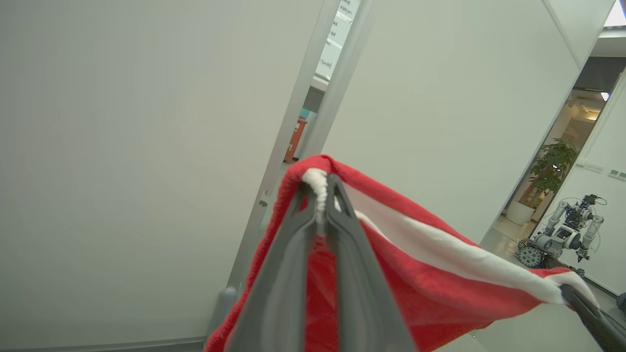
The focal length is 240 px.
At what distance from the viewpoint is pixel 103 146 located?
1.230ft

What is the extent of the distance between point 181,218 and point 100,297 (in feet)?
0.765

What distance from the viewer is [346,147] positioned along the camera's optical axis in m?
0.563

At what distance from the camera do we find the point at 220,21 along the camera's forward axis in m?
0.383

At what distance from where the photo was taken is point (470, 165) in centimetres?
81.6

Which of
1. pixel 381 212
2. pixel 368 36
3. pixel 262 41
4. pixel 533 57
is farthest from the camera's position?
pixel 533 57

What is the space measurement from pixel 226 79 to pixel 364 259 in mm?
426

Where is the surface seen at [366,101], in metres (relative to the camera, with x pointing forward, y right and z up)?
(0.548, 0.120, 0.151)

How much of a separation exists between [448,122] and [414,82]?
0.191 m

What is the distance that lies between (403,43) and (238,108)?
0.399 m

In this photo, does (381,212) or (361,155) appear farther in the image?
(361,155)

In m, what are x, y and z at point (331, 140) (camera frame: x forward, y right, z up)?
(0.540, 0.041, 0.060)

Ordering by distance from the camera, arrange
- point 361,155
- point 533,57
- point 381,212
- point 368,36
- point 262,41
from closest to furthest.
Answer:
point 381,212 → point 262,41 → point 368,36 → point 361,155 → point 533,57

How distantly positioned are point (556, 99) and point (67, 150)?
5.010 ft

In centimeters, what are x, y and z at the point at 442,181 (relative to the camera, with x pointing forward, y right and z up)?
(77.6, 42.0, -4.9)

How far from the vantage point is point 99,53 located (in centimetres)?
33.4

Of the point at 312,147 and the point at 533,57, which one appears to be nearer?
the point at 312,147

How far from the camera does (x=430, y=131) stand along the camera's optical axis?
2.203 feet

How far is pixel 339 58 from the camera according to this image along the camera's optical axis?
495 mm

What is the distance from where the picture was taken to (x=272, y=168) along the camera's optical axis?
1.660 feet

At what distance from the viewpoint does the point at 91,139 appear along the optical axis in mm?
365

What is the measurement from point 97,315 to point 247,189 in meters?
0.402

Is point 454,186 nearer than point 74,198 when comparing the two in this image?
No
